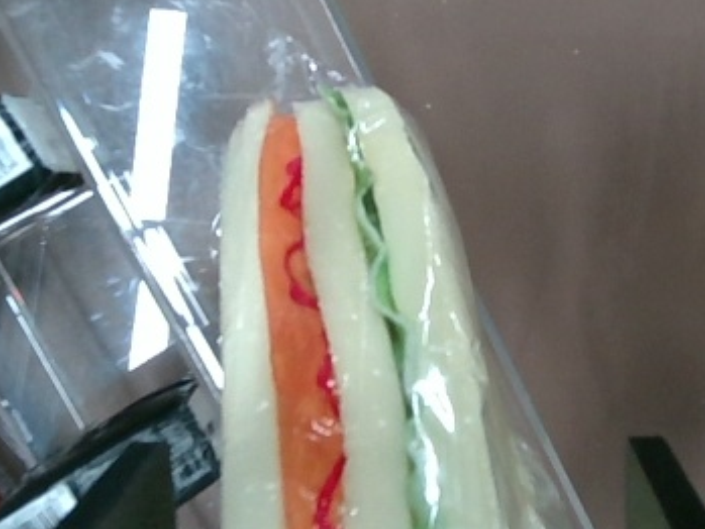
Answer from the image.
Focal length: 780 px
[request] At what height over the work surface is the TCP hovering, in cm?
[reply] The tips are 21.1 centimetres up.
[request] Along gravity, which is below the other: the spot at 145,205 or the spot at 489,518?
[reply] The spot at 145,205 is lower.
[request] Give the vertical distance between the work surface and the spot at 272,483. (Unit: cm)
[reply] Its height is 21.7 centimetres.
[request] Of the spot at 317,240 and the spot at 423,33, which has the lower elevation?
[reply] It's the spot at 423,33.
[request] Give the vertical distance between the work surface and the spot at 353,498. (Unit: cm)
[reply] Its height is 22.3 centimetres.
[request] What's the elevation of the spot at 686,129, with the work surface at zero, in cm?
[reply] It's 0.0 centimetres up.
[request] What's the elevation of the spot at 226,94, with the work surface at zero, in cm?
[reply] It's 14.5 centimetres up.
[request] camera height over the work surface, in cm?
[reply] The camera is at 36.1 centimetres.
